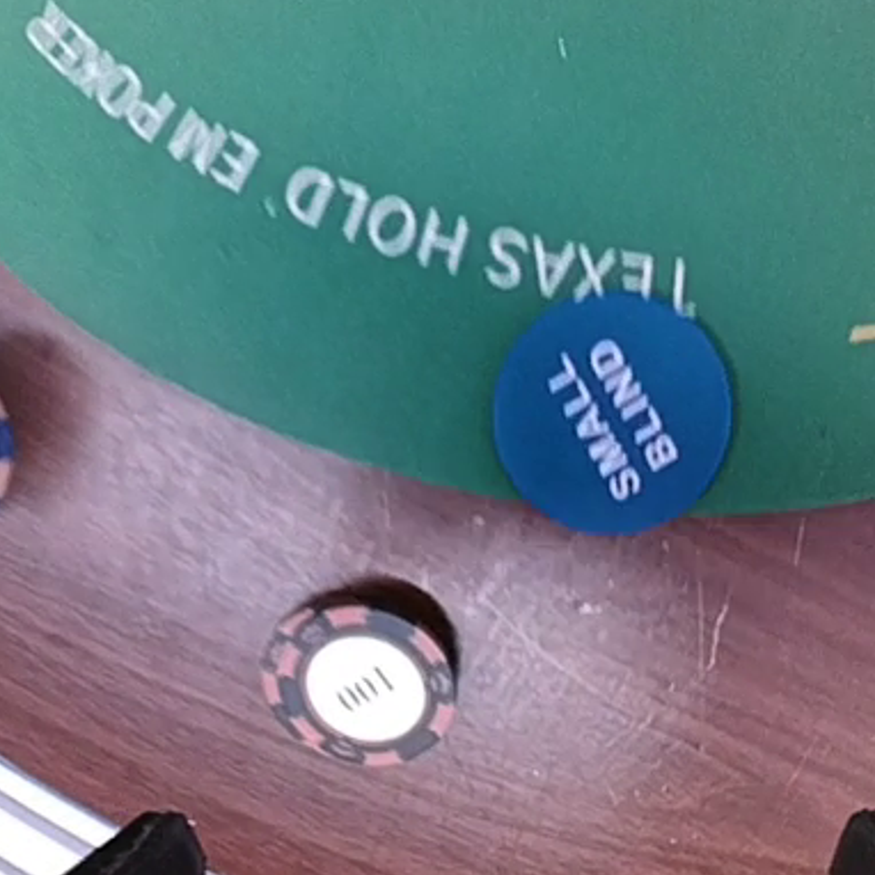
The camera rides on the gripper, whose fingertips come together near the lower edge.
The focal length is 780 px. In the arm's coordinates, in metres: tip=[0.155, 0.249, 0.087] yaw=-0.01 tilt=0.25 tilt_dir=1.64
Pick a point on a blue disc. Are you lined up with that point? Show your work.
Blue disc: pixel (615, 395)
Spot straight below the gripper: (523, 643)
Offset right in the picture ≈ 0.019 m
Offset up in the picture ≈ 0.056 m
Picture right, in the arm's axes = (cos(yaw), sin(yaw)) = (cos(-0.01), sin(-0.01)) = (1.000, -0.010)
Picture up, in the arm's axes = (-sin(yaw), cos(yaw)) = (0.010, 1.000)
Move = offset right × picture right + offset up × picture up = 0.019 × (1.000, -0.010) + 0.056 × (0.010, 1.000) = (0.020, 0.056) m
Target = tip + move = (0.155, 0.249) + (0.020, 0.056) = (0.175, 0.305) m
Length of the move = √(0.020² + 0.056²) = 0.059 m
Lined up (within 0.02 m)? 0.059 ≥ 0.02, so no
